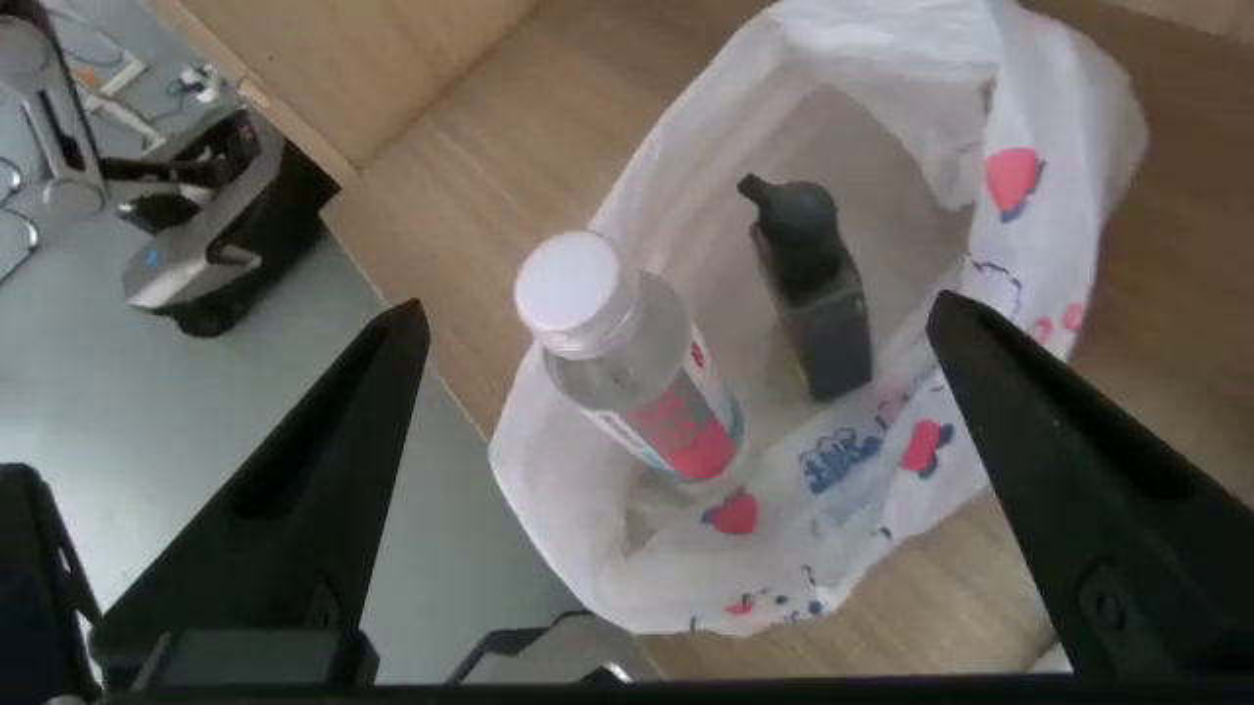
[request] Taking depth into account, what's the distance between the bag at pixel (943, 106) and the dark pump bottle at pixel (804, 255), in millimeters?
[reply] About 135 millimeters, straight-line.
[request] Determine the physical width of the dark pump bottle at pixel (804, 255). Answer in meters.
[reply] Maybe 0.035 meters.
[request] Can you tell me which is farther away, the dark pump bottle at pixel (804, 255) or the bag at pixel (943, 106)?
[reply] The bag lies farther out.
